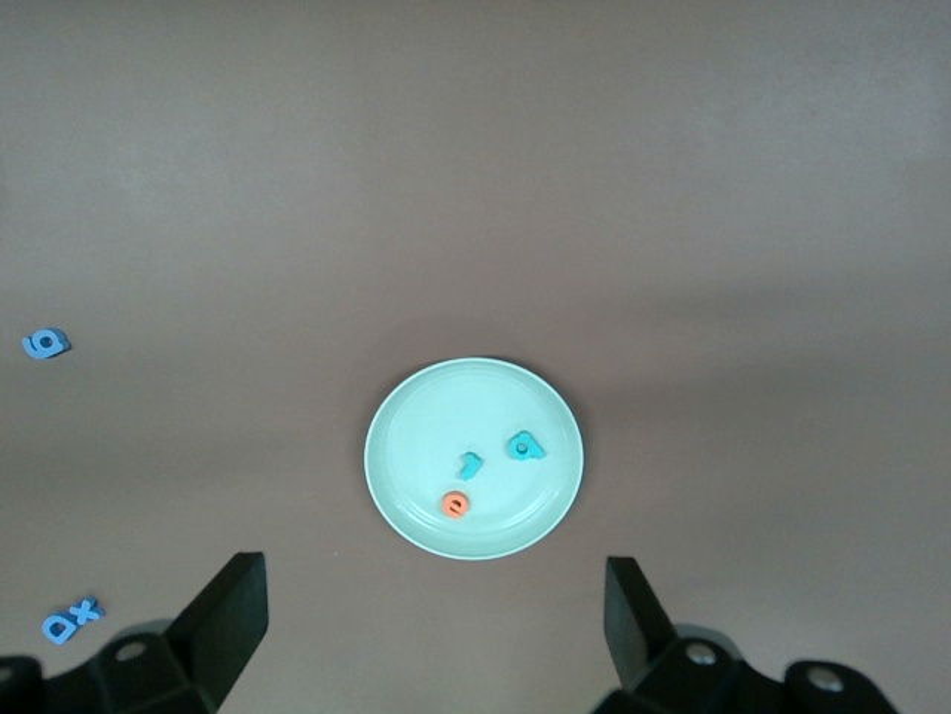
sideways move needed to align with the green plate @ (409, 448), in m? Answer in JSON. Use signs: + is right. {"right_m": -0.051}
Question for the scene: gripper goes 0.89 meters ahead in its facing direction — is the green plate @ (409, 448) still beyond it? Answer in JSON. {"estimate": false}
